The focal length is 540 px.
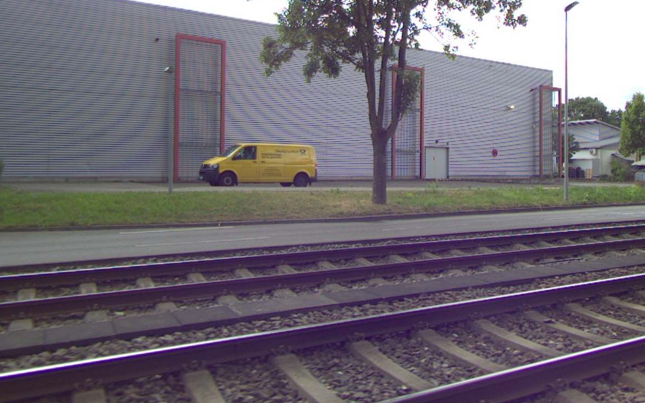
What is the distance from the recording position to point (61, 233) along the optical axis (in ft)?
43.1

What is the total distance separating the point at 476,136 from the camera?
134 ft

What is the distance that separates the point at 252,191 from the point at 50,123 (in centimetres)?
1382

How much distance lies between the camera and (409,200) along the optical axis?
1916 centimetres

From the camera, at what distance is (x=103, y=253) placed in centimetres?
950

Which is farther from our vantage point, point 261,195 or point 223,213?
point 261,195

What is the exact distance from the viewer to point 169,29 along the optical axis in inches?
1147

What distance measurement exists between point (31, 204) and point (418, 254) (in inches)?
489

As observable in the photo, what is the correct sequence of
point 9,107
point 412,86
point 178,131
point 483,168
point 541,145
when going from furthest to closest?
point 541,145 > point 483,168 > point 178,131 > point 9,107 > point 412,86

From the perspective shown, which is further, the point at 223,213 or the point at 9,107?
the point at 9,107

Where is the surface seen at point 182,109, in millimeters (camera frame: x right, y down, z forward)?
(-7534, -4812, 29649)

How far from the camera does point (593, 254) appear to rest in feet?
25.7

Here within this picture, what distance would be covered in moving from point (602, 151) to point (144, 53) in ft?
196

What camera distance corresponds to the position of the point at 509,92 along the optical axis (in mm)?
42190

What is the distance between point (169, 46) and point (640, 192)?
81.8 ft

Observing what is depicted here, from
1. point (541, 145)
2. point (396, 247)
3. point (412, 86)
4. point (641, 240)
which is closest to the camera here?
point (396, 247)

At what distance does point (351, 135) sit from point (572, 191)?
50.9 ft

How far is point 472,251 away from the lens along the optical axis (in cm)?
913

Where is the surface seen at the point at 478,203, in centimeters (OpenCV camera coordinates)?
(579, 9, 1959)

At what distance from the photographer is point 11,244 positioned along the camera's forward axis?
11.3 meters

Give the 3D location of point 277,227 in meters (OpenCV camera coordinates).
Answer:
(-1.10, 0.61, 13.88)

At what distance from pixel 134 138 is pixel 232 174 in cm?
816

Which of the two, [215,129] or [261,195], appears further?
[215,129]
